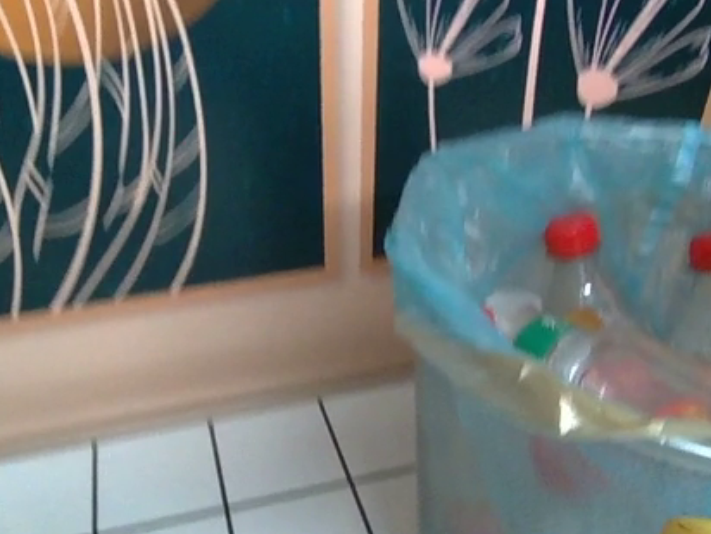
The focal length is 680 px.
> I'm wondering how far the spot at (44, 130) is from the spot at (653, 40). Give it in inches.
19
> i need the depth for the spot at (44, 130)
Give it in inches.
18
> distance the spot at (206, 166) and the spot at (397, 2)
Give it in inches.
7
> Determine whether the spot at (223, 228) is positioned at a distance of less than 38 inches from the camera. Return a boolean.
True
